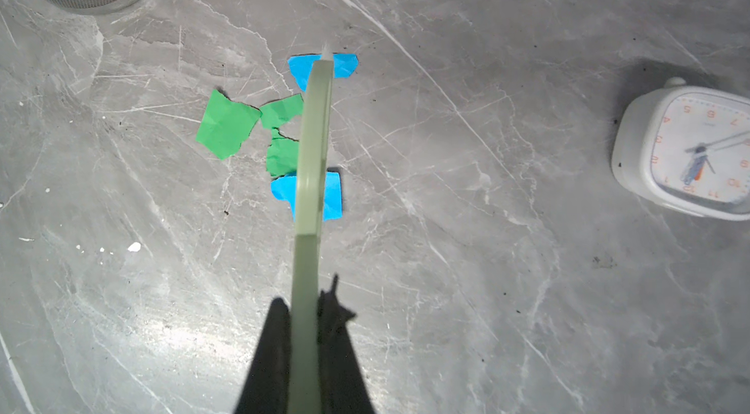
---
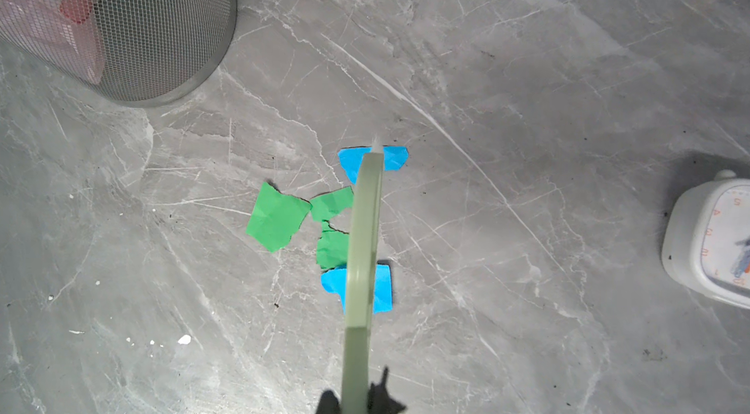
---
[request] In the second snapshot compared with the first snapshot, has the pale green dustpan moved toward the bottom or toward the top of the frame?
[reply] toward the bottom
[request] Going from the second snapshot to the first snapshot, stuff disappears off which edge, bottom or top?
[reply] top
